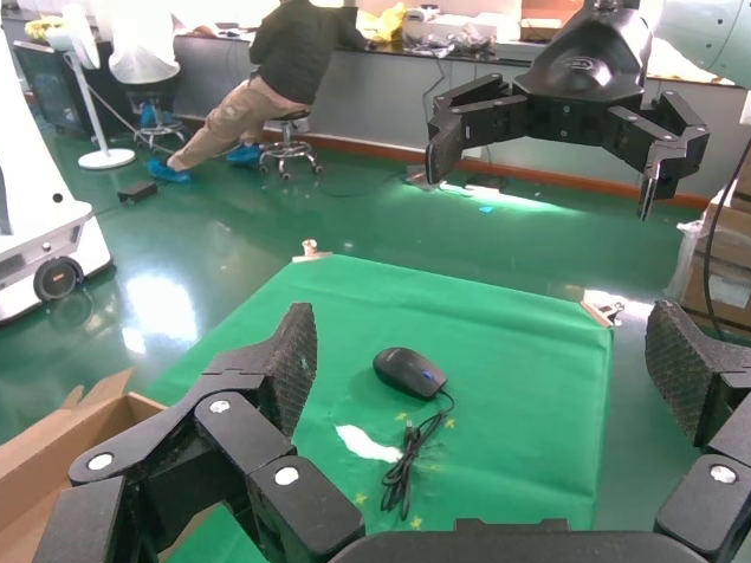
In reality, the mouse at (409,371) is 6 cm wide.
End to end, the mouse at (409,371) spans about 10 cm.
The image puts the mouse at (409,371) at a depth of 68 cm.
